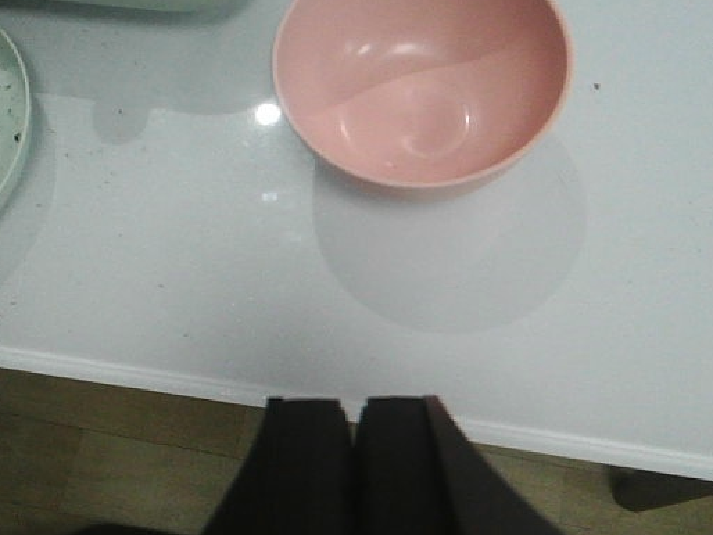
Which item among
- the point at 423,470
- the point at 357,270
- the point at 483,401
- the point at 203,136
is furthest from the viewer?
the point at 203,136

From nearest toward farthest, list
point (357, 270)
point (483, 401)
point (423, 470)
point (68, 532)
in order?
point (423, 470) → point (483, 401) → point (357, 270) → point (68, 532)

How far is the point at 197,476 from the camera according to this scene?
3.592ft

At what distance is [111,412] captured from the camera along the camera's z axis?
3.729 ft

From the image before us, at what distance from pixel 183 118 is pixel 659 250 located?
0.256 meters

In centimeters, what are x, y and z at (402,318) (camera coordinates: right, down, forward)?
(2.3, 2.5, 33.2)

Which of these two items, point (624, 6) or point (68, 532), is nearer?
point (624, 6)

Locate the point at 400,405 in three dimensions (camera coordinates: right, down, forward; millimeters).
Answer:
(7, 22, 107)

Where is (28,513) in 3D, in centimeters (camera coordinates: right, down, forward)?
(-52.8, 39.6, 109.9)

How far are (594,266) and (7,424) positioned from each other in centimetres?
110.2

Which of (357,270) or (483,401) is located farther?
(357,270)

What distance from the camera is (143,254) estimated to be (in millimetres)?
347

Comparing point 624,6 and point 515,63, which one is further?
point 624,6

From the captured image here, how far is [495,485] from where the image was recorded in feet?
0.275

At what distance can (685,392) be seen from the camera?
31.6 cm

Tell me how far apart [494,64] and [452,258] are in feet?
0.347

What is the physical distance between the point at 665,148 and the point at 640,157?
0.014 m

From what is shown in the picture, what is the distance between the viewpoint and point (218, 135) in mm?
369

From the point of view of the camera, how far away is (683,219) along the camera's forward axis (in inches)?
13.53

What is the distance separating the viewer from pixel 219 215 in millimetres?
353

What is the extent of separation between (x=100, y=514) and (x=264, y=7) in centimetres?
95.2

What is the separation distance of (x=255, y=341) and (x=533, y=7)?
214 millimetres

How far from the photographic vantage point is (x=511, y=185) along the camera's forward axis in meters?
0.353
